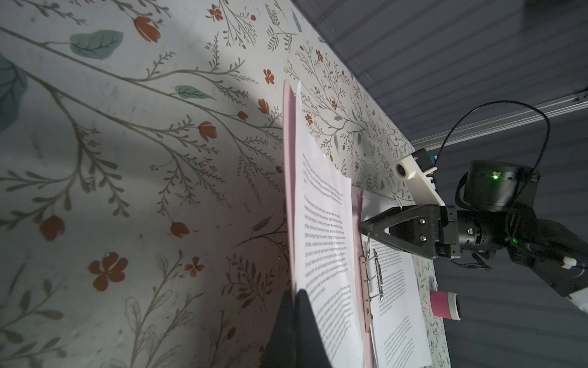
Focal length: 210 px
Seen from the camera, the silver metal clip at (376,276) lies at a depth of 32.8 cm.
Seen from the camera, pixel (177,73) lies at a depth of 15.8 cm.
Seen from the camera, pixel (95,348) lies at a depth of 10.2 cm.
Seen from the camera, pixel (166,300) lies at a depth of 12.7 cm.
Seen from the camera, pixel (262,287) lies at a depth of 18.0 cm.
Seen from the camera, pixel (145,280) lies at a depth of 12.1 cm.
